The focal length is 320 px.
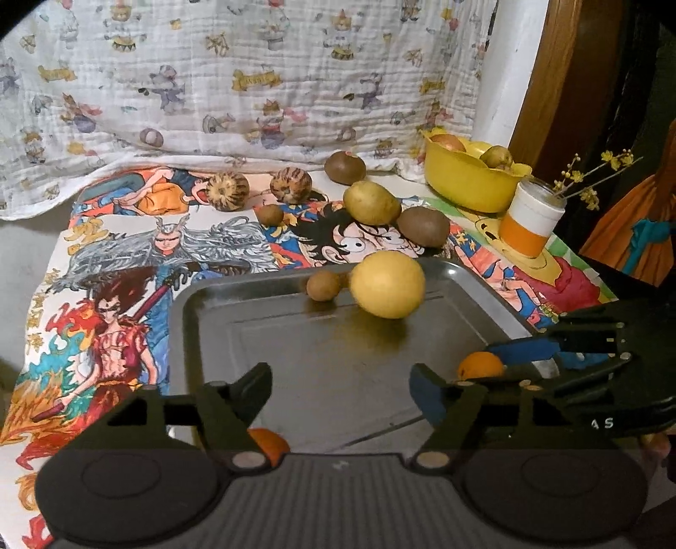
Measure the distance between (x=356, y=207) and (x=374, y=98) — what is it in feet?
0.770

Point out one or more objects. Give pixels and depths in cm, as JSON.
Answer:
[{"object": "small brown fruit", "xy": [323, 286], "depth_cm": 26.2}, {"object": "potato", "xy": [372, 203], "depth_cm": 36.1}, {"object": "orange-white cup", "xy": [530, 220], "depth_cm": 38.2}, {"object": "metal tray", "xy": [254, 338], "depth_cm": 22.5}, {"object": "large yellow fruit", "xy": [387, 284], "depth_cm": 23.3}, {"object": "yellow bowl", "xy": [469, 186], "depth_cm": 44.7}]

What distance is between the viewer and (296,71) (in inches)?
14.24

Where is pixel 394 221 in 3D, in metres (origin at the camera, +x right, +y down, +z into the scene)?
(0.068, -0.091, 0.388)

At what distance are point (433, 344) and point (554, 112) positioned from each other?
545 millimetres

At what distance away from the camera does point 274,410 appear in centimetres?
18.5

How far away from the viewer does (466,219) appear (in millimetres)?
471

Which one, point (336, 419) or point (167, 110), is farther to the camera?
point (167, 110)

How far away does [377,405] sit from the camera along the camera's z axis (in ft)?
0.662

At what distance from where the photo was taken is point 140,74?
27.2 cm

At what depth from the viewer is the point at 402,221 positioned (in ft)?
1.222

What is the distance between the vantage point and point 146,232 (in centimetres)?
29.7

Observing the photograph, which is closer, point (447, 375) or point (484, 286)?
point (447, 375)

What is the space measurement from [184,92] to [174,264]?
0.251 meters

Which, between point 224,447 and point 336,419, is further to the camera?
point 336,419

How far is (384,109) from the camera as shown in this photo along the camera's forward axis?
462 millimetres

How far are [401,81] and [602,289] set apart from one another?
0.489m

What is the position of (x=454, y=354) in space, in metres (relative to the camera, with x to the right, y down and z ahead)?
(0.096, 0.052, 0.249)
